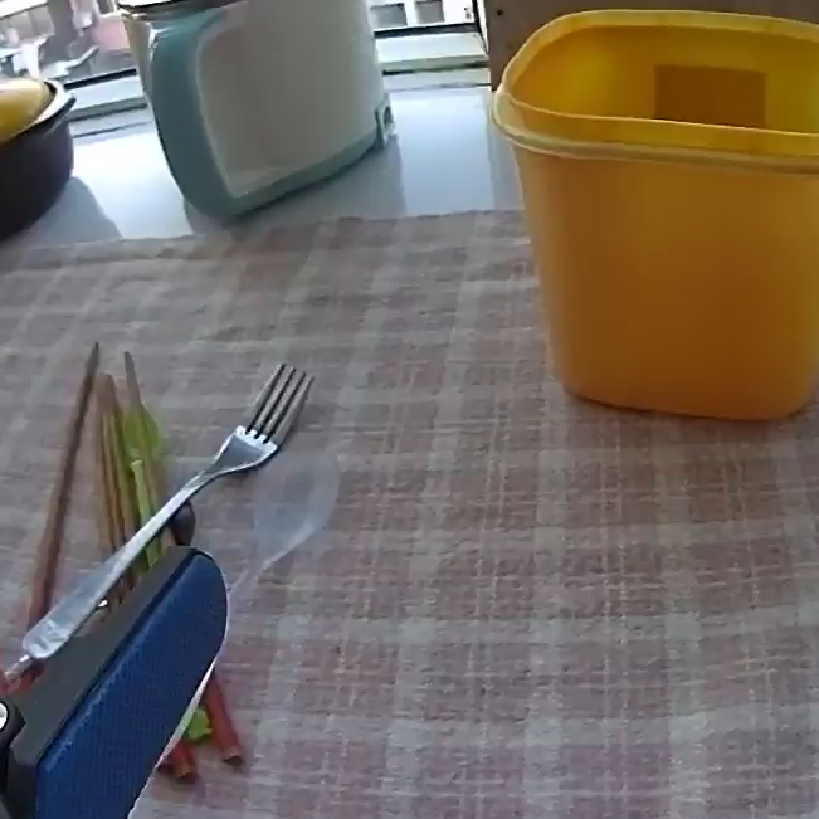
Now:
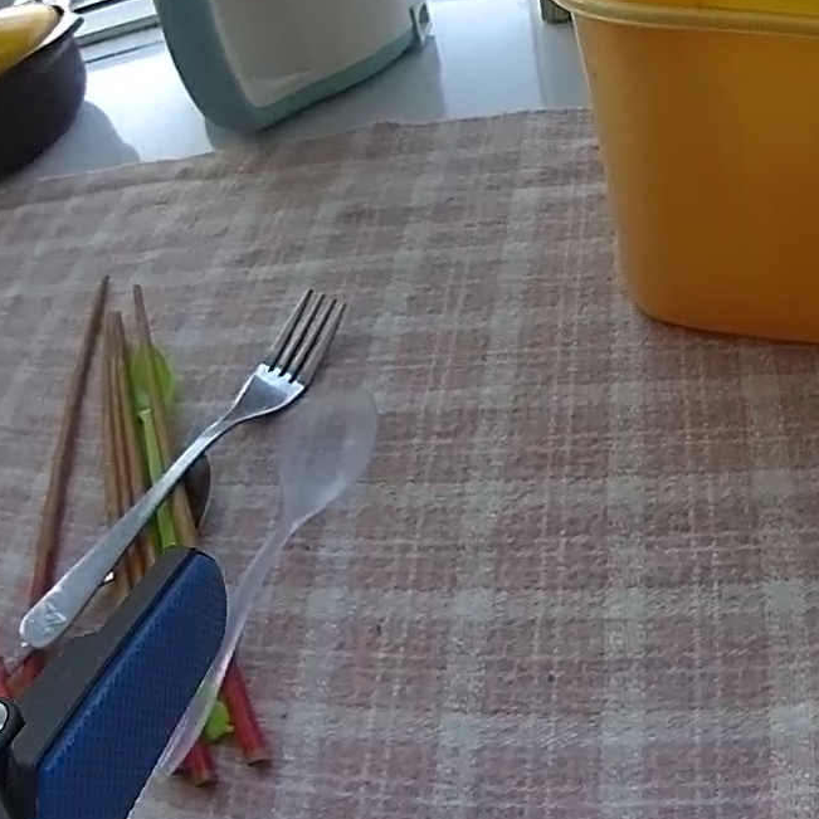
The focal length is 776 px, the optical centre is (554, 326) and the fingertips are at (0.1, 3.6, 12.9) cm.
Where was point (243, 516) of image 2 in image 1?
[222, 555]
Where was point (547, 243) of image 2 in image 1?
[489, 330]
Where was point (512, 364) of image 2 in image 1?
[455, 432]
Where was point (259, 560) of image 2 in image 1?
[235, 591]
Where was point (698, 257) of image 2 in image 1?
[615, 346]
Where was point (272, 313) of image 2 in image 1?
[247, 383]
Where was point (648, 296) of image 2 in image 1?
[573, 378]
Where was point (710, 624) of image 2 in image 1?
[618, 648]
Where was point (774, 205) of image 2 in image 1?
[674, 303]
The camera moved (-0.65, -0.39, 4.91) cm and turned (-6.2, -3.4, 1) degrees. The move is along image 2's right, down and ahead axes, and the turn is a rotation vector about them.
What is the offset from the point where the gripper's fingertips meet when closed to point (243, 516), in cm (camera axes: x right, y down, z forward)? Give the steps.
In image 1: (222, 555)
Lens distortion: too large to triangulate
Estimated depth ≈ 25.4 cm
Right of the camera ≈ -11.0 cm
Down from the camera ≈ 6.7 cm
From the fingertips = (right, down, depth) - fingertips = (-11.0, 6.7, 25.4) - (0.1, 3.6, 12.9) = (-11.1, 3.1, 12.5) cm
If I closed now, would that point be between the fingertips? no
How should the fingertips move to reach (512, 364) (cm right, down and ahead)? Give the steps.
In image 1: (455, 432)
Lens distortion: too large to triangulate
Estimated depth ≈ 28.8 cm
Right of the camera = (x - centre x) · depth / focal length = (512 - 554) · 28.8 / 776 = -1.6 cm
Down from the camera = (y - centre y) · depth / focal length = (364 - 326) · 28.8 / 776 = 1.4 cm
From the fingertips = (right, down, depth) - fingertips = (-1.6, 1.4, 28.8) - (0.1, 3.6, 12.9) = (-1.7, -2.2, 15.9) cm
If I closed now, would that point be between the fingertips? no
